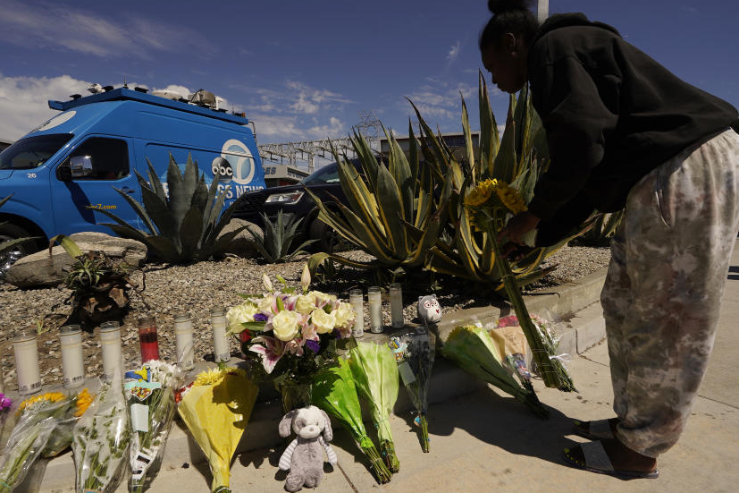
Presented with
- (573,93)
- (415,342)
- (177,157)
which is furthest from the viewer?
(177,157)

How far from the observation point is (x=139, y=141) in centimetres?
589

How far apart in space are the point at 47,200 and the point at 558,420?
226 inches

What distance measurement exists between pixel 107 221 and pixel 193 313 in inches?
142

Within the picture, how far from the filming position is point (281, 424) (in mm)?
1607

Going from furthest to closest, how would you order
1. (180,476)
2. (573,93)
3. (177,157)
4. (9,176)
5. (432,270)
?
(177,157)
(9,176)
(432,270)
(180,476)
(573,93)

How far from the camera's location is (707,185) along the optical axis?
133 centimetres

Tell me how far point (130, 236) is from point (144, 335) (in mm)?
3378

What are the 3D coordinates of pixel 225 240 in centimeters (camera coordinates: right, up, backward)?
(-158, 7, -448)

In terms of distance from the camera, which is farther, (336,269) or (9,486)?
(336,269)

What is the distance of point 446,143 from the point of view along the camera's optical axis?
3208mm

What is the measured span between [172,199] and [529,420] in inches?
152

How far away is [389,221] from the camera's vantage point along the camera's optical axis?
2.95m

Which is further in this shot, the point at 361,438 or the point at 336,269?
the point at 336,269

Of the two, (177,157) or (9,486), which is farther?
(177,157)

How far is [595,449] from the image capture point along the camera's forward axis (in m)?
1.61

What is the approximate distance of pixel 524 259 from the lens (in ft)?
9.36

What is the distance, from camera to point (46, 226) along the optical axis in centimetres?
486

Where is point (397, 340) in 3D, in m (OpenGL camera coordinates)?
(0.14, -0.49, -2.11)

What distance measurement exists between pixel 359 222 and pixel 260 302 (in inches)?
58.7

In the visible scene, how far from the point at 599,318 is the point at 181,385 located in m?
2.81

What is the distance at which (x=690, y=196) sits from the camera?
4.38 ft

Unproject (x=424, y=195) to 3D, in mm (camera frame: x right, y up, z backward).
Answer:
(407, 379, -3027)
